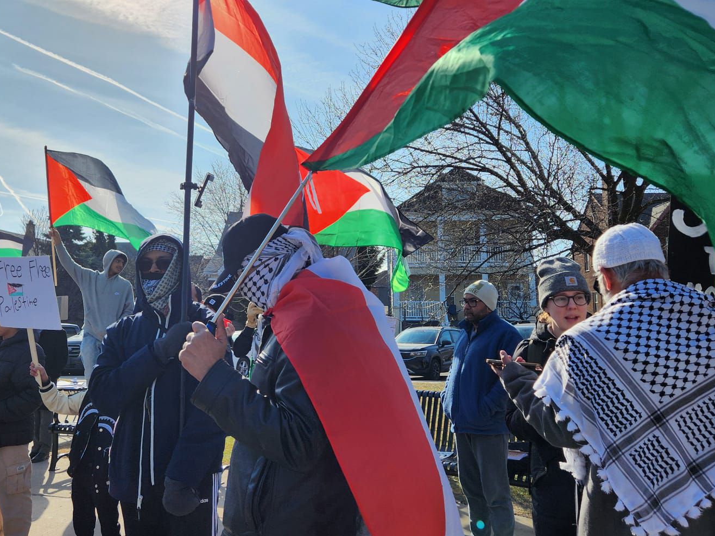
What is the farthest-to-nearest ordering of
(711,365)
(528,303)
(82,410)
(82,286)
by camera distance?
(528,303)
(82,286)
(82,410)
(711,365)

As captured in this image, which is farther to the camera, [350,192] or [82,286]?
[350,192]

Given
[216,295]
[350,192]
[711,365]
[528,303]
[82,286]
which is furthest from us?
[528,303]

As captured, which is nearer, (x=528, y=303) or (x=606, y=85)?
(x=606, y=85)

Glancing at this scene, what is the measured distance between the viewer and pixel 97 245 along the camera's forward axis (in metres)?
35.8

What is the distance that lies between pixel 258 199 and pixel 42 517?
448 cm

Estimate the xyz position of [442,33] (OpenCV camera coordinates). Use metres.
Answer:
(0.31, -0.86, 2.45)

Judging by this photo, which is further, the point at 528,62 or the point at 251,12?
the point at 251,12

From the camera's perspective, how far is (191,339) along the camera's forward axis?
2303 millimetres

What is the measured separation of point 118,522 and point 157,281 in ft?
5.91

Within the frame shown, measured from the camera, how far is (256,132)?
147 inches

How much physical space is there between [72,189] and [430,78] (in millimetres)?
4211

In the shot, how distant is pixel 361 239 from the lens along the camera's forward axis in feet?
24.0

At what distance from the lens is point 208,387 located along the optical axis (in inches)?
86.6

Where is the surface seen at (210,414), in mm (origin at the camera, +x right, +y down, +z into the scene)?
(-483, 477, 2188)

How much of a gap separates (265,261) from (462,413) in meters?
2.87

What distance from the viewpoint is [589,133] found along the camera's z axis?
2346mm

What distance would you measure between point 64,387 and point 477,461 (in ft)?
30.9

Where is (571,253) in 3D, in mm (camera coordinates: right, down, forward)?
(4233, -303, 13638)

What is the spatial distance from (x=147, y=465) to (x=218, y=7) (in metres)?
2.46

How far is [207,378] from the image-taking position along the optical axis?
2.23 meters

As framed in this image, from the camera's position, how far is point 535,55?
233 cm

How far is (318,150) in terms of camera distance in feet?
7.99
